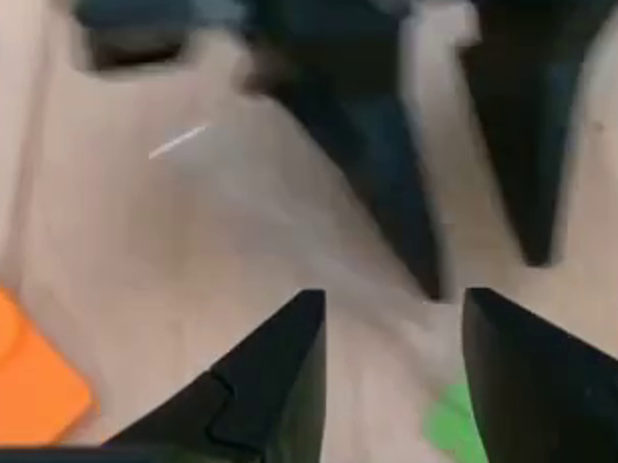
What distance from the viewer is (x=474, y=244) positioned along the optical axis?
20.0 cm

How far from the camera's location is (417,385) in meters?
0.179

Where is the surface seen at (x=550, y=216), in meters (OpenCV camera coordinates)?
(0.067, -0.004, 0.176)

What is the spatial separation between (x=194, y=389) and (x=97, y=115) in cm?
16.6

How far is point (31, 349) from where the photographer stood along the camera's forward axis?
0.175 metres

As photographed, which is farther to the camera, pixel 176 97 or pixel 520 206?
pixel 176 97

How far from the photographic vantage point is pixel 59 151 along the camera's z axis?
0.686 feet

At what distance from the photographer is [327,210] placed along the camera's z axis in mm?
203

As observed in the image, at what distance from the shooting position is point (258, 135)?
215 mm

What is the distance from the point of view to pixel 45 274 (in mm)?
190

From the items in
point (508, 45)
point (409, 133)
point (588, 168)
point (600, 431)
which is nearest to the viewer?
point (600, 431)

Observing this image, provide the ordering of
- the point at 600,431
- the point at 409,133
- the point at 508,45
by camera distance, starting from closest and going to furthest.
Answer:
the point at 600,431
the point at 409,133
the point at 508,45

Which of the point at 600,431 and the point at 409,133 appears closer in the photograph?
the point at 600,431

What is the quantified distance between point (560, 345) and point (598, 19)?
0.115 meters

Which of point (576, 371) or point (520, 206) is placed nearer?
point (576, 371)

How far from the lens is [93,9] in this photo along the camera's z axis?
12.5cm

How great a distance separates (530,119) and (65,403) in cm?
14.4

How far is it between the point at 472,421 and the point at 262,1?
0.396 ft

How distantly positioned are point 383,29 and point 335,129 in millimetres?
34

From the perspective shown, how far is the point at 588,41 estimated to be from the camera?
6.52 inches

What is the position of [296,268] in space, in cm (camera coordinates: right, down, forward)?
(-0.3, 1.1, 19.4)

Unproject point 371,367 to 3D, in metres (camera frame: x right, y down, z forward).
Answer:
(0.017, 0.037, 0.181)

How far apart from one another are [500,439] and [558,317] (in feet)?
0.369
